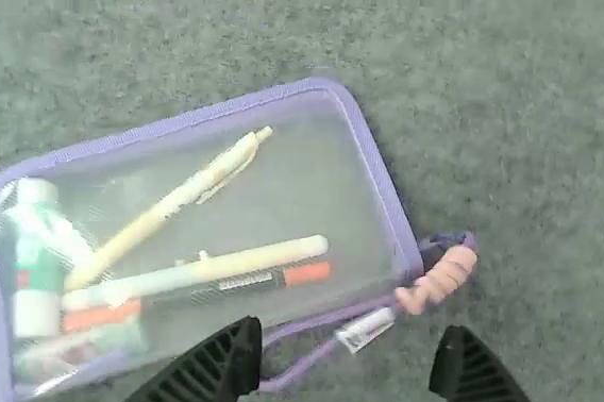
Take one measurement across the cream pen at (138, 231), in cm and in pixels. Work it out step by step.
Physical size ≈ 14.2 cm
Edges: (64, 288), (271, 132)
Size in pixels = √((271 − 64)² + (288 − 132)²) = 259 px
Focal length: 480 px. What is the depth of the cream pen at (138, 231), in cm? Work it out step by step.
Distance = focal length × physical size ÷ size in pixels = 480 × 14.2 ÷ 259 = 26.3 cm
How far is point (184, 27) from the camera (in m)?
0.293
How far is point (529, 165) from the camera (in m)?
0.285
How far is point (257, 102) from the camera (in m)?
0.286
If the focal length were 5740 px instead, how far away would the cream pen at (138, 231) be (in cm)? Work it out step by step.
Distance = focal length × physical size ÷ size in pixels = 5740 × 14.2 ÷ 259 = 314.7 cm
